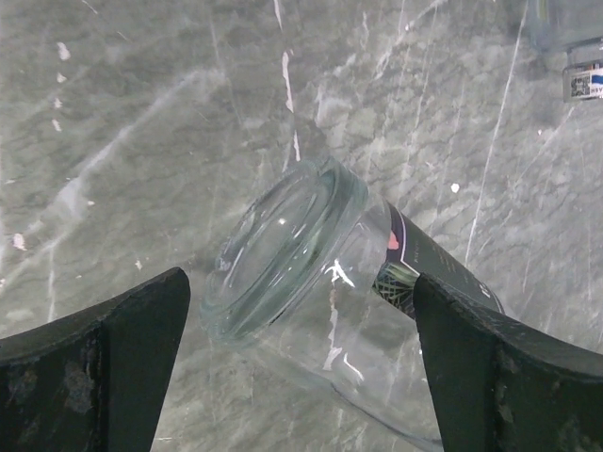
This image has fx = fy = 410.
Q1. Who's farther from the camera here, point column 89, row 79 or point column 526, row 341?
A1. Point column 89, row 79.

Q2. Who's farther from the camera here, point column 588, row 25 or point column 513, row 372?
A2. Point column 588, row 25.

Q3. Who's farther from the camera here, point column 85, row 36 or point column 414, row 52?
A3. Point column 414, row 52.

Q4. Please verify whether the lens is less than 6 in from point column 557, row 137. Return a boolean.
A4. False

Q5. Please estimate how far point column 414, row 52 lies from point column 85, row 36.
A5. Approximately 7.1 in.

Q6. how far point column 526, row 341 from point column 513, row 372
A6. Approximately 0.5 in.

